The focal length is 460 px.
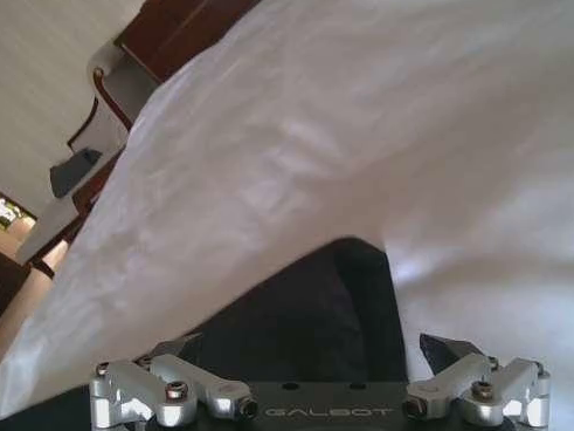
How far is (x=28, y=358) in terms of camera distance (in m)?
0.67

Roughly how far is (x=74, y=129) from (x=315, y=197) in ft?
12.74

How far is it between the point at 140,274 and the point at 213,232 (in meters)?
0.14

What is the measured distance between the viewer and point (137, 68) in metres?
3.19

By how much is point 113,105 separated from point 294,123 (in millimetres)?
2662

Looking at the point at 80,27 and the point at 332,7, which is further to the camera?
the point at 80,27

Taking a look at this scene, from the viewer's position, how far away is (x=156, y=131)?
111.4cm

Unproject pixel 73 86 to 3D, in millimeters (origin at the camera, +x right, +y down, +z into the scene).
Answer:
(-1663, -1002, 3609)

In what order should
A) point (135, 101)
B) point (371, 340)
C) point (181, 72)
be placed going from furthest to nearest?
1. point (135, 101)
2. point (181, 72)
3. point (371, 340)

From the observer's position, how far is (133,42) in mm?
2952

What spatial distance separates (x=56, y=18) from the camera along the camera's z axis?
3.32 m

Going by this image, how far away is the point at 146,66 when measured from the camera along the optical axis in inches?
119.74

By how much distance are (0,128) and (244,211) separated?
4.11 meters

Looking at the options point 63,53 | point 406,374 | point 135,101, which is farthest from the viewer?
point 63,53

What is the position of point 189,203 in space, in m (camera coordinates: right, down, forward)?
(-0.133, -0.016, 0.631)

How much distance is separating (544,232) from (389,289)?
8.5 centimetres

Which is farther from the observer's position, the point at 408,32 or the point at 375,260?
the point at 408,32

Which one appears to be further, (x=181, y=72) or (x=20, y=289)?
(x=20, y=289)

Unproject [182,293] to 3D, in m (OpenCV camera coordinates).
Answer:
(-0.114, 0.086, 0.502)

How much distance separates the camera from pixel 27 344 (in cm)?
72.2

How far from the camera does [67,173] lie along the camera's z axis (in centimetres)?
366.6

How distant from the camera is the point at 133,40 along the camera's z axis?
9.653 feet

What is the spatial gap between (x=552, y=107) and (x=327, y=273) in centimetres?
17.5
